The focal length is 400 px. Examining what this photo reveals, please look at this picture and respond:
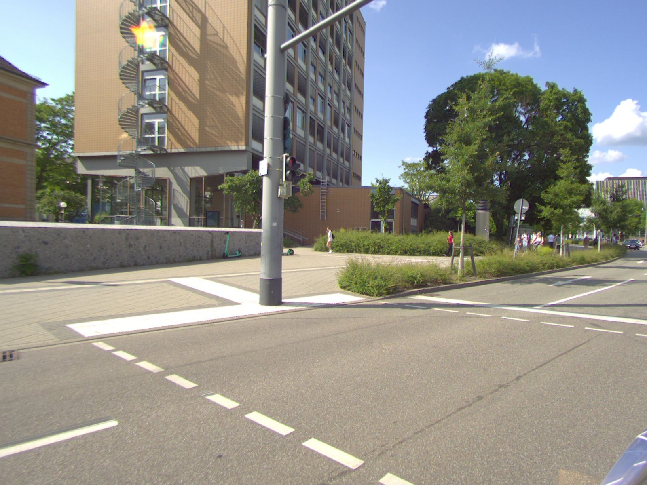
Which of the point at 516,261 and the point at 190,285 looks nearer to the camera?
the point at 190,285

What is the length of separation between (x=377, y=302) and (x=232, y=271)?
612cm

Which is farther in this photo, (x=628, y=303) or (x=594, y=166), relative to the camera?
(x=594, y=166)

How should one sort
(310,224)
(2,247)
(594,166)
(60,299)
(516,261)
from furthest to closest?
(594,166) → (310,224) → (516,261) → (2,247) → (60,299)

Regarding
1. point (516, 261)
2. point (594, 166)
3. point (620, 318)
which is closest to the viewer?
point (620, 318)

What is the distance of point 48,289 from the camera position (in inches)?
358

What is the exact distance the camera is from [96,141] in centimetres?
3664

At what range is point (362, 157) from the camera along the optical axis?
72445mm

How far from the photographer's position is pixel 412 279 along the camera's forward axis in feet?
37.7

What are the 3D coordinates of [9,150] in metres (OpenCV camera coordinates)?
(-20.65, -5.85, 26.68)

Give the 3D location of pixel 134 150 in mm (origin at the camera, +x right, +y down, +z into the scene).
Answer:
(-14928, -6956, 31800)

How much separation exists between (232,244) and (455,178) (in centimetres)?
1042

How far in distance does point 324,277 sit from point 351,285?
2.18 metres

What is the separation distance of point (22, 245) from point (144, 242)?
12.9ft

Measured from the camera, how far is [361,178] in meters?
72.6

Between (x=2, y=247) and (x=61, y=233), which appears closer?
(x=2, y=247)

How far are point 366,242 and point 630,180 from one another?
30134mm

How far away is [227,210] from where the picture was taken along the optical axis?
3743 cm

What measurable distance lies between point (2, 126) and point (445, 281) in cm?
2950

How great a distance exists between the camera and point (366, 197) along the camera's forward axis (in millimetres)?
34072

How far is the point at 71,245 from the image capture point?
1215cm

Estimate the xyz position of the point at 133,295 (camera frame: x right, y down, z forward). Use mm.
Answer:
(-4223, 1132, 8988)

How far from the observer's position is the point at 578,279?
1460 cm
